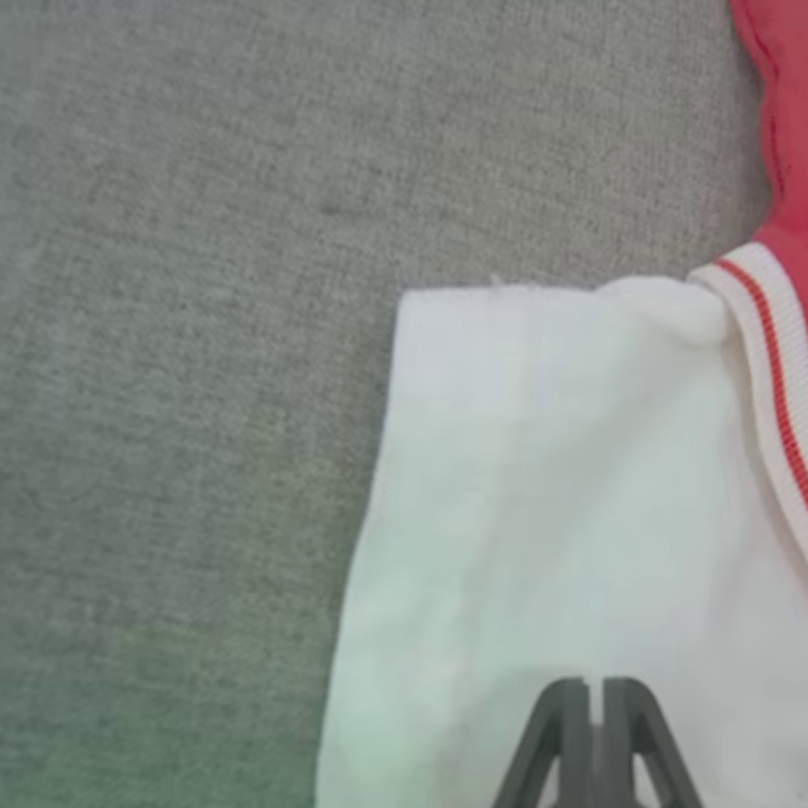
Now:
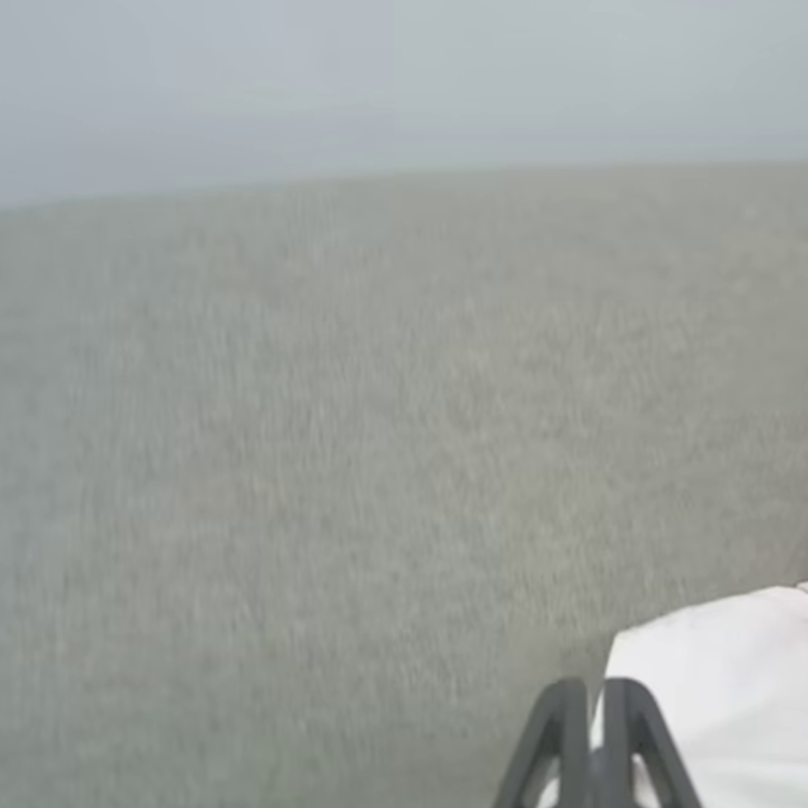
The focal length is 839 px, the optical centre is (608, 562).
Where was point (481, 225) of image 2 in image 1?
out of view
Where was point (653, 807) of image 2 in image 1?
on the gripper
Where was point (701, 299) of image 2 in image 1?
out of view
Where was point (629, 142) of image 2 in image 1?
out of view
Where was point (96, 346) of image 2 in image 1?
out of view
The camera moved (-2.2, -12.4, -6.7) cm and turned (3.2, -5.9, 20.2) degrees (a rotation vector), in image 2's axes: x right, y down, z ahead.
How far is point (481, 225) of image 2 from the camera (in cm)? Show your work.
Match in image 1: out of view, so can't triangulate
Depth by eye ~ 32.9 cm
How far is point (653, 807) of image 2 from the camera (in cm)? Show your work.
Match in image 1: it moves with the camera, so can't triangulate
Depth by eye ~ 8.2 cm
